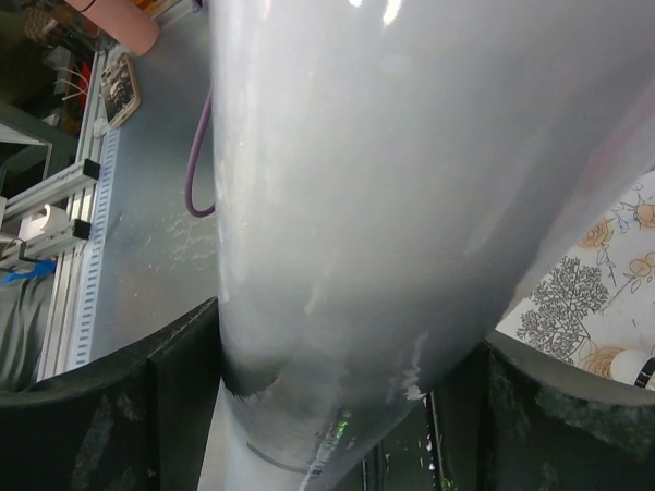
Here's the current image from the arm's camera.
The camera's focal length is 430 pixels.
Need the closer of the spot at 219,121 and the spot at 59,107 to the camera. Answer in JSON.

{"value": "spot at 219,121"}

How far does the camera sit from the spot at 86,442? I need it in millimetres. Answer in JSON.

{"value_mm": 64}

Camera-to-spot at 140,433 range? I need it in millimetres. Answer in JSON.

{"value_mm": 82}

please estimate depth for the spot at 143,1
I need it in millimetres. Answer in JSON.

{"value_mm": 789}

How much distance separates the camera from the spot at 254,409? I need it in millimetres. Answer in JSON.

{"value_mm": 116}

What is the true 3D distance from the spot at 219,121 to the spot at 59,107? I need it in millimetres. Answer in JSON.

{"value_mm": 2679}

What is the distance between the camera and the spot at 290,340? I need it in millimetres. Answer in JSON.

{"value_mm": 87}

